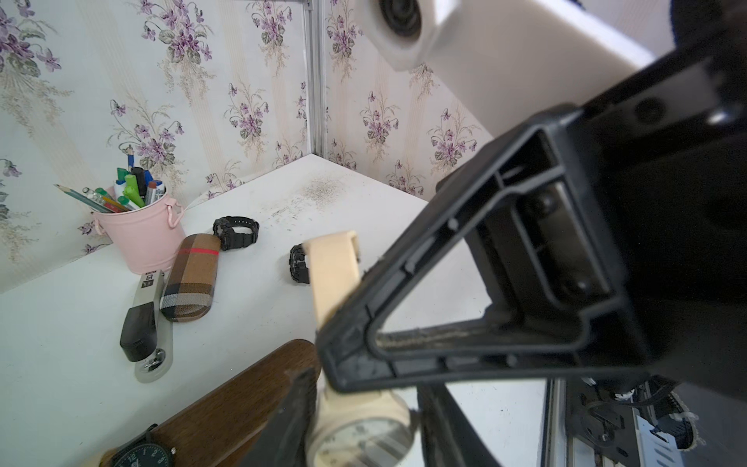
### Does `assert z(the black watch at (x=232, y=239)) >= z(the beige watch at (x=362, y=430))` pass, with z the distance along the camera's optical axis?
Yes.

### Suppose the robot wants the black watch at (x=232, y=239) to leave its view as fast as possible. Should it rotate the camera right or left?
Right.

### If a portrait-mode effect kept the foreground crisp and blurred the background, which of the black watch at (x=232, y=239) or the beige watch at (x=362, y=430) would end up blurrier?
The black watch.

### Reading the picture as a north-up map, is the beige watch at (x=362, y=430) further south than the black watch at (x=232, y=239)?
Yes.

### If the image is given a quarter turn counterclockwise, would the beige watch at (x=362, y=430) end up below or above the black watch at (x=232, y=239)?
Above.

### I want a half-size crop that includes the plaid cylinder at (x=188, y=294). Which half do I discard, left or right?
Right.

